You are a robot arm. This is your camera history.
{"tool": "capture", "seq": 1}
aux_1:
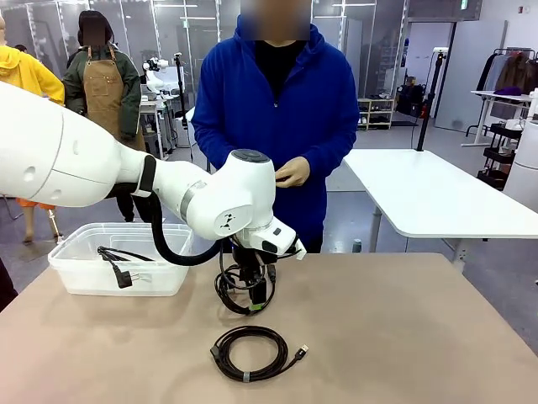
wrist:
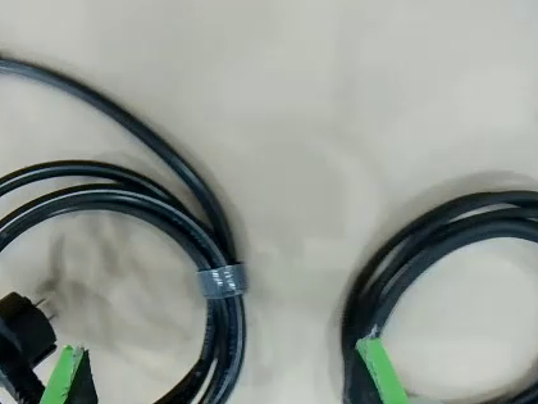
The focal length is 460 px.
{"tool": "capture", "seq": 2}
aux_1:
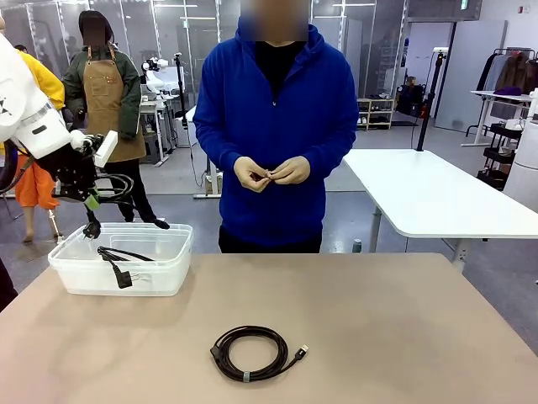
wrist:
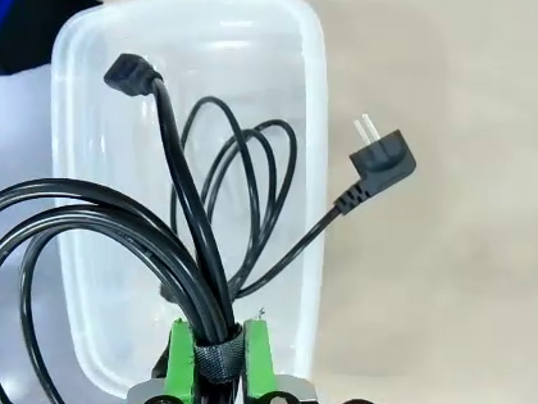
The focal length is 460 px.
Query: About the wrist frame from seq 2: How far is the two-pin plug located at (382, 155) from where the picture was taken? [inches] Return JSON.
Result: {"result_in": 10.8}
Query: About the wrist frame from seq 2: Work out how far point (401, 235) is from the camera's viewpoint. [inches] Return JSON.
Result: {"result_in": 15.4}
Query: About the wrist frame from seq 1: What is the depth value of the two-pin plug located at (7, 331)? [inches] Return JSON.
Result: {"result_in": 6.9}
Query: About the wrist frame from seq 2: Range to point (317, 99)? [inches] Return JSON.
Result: {"result_in": 11.1}
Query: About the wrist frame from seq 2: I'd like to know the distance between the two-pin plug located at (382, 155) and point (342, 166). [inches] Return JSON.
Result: {"result_in": 4.8}
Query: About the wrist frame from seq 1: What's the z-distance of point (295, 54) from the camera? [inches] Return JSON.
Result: {"result_in": 6.8}
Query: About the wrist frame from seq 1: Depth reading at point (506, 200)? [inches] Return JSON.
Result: {"result_in": 6.8}
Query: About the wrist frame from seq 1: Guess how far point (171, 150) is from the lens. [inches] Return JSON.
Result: {"result_in": 7.2}
